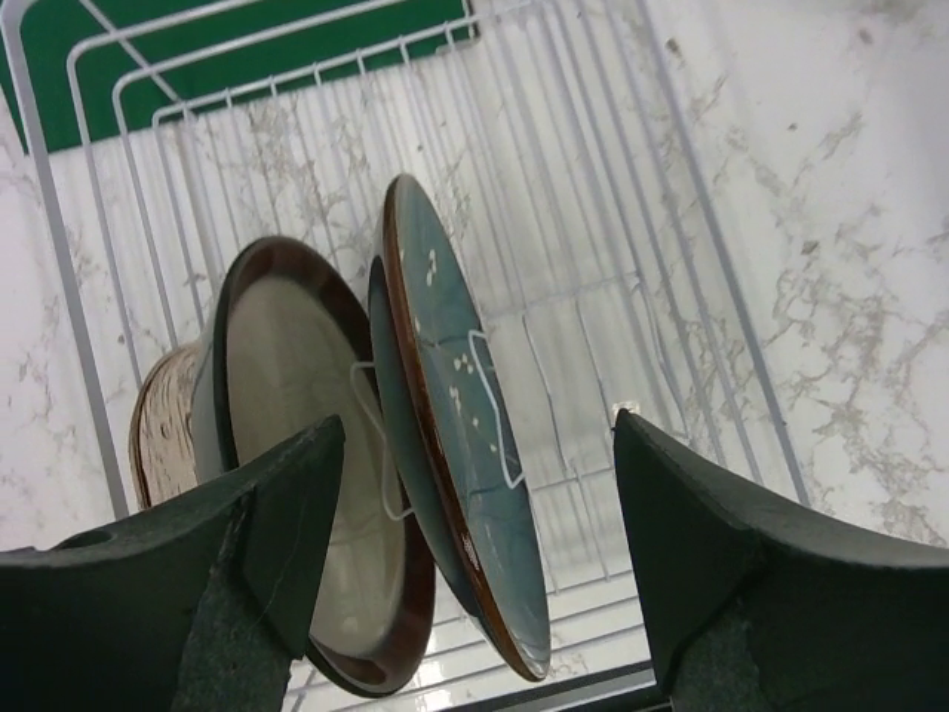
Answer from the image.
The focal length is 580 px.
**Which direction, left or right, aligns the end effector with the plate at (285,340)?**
left

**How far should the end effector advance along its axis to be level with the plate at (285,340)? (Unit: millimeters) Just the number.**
85

